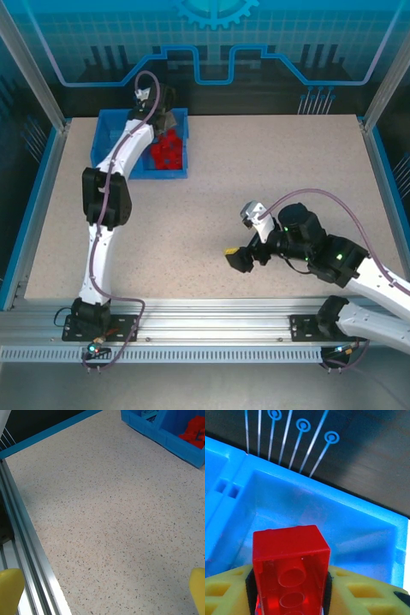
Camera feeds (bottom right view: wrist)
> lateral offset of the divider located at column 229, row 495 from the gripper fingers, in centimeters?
left: 4.6 cm
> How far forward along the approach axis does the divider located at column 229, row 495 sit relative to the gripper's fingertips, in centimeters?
5.0 cm
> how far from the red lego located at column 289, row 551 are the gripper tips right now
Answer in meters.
0.027 m
